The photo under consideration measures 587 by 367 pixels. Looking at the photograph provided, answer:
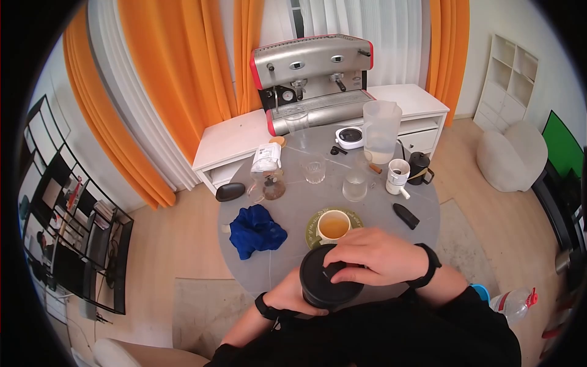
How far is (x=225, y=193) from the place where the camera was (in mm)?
659

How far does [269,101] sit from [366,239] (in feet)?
3.110

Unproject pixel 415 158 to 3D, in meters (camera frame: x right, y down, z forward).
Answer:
(0.345, -0.095, 0.532)

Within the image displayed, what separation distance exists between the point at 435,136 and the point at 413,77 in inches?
22.75

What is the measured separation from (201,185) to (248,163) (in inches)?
46.64

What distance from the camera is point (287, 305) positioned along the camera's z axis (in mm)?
290

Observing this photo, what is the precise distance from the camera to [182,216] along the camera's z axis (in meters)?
1.392

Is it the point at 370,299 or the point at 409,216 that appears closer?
the point at 370,299

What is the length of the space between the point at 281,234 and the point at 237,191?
24.8 cm

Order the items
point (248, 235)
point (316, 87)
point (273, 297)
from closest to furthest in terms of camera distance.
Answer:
point (273, 297) → point (248, 235) → point (316, 87)

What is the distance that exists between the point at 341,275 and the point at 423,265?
11.1cm

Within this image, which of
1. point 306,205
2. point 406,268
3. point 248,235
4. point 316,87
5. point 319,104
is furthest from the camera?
point 316,87

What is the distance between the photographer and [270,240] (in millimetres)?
515

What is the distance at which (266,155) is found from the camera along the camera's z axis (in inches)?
29.25

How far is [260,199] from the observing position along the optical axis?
621 mm

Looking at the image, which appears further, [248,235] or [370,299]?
[248,235]

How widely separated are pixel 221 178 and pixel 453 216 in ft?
5.455

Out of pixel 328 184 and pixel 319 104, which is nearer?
pixel 328 184

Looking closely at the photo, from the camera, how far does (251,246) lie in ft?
1.627

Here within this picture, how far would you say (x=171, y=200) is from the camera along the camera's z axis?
4.939 feet

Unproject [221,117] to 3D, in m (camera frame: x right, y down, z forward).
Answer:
(-0.640, -0.517, 1.217)

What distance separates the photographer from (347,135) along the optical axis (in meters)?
0.727

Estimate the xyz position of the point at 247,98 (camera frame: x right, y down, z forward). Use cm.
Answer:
(-42.6, -62.6, 116.1)
